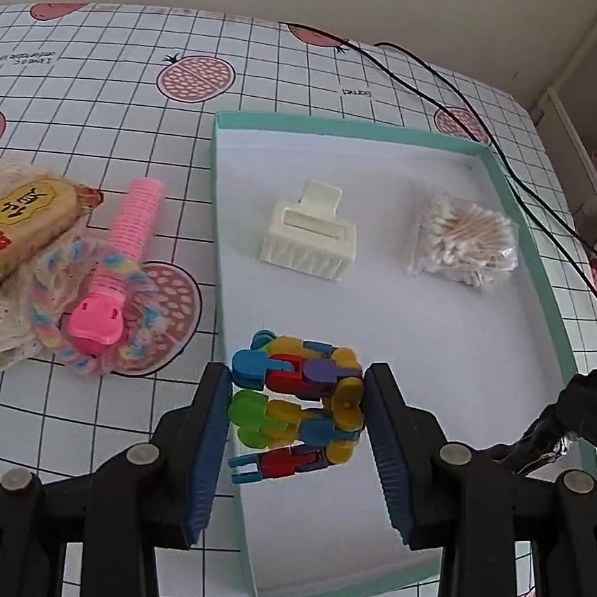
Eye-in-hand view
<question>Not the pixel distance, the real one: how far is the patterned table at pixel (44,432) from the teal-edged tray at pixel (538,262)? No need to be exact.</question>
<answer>~34 cm</answer>
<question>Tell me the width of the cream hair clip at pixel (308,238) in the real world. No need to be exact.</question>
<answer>~5 cm</answer>
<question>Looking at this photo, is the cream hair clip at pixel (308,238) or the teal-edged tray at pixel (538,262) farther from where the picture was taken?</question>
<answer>the teal-edged tray</answer>
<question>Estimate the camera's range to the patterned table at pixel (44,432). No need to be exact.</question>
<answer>~18 cm</answer>
